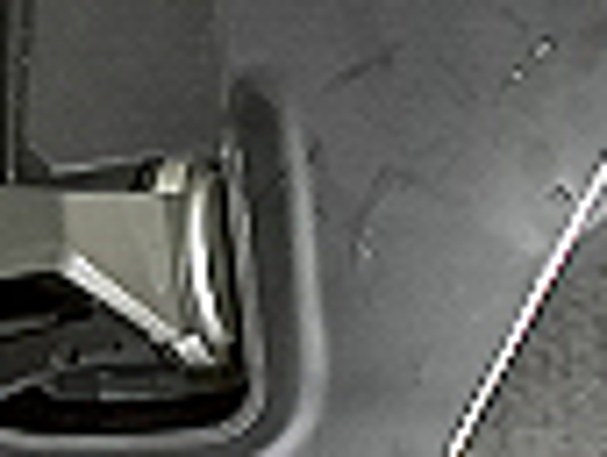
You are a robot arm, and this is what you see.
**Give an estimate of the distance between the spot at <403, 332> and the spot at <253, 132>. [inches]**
6.4

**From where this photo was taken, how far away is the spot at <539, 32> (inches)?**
15.7

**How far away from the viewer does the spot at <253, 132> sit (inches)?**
16.6

